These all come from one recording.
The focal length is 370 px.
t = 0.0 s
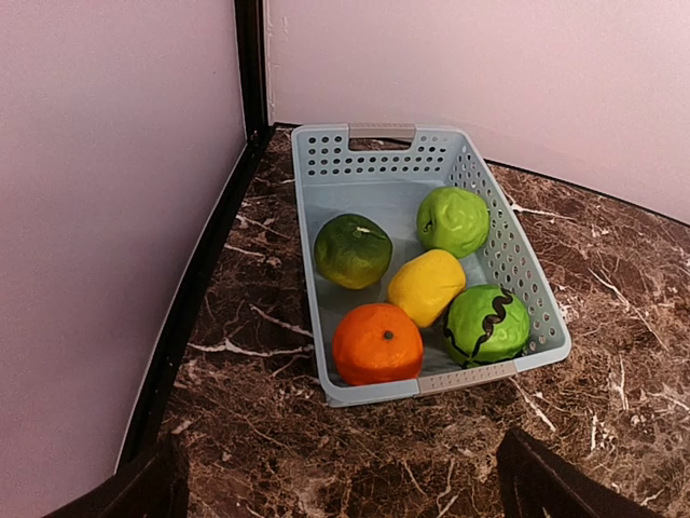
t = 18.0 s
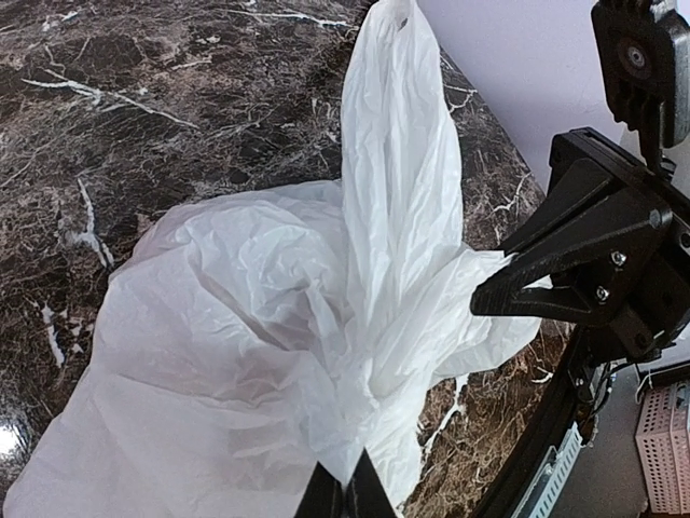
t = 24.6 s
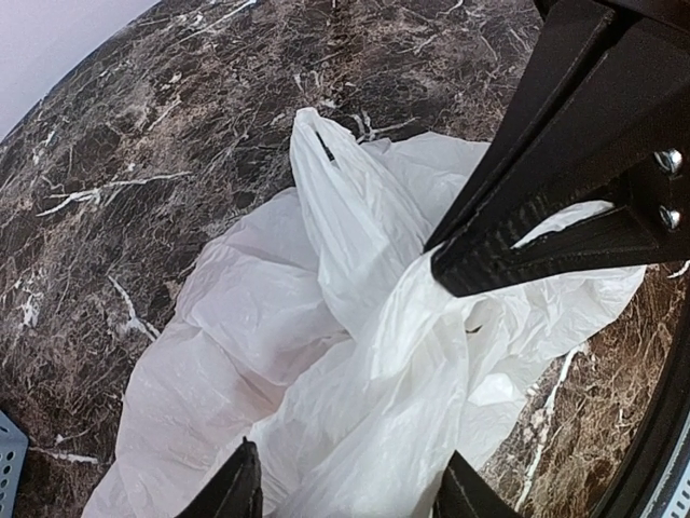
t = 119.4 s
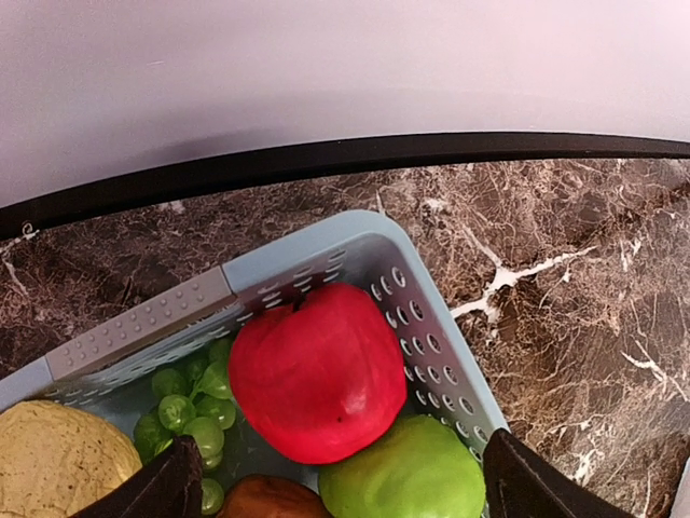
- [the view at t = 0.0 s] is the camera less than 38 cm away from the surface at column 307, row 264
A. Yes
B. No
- A
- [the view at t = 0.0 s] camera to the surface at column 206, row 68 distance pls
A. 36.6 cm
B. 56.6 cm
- A
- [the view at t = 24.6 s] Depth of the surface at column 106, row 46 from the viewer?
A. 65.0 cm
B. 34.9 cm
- B
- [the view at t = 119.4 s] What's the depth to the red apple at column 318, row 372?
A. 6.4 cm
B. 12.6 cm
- B
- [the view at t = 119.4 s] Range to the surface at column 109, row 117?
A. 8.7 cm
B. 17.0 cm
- B
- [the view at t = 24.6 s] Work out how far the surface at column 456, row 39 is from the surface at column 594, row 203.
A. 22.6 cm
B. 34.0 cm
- B
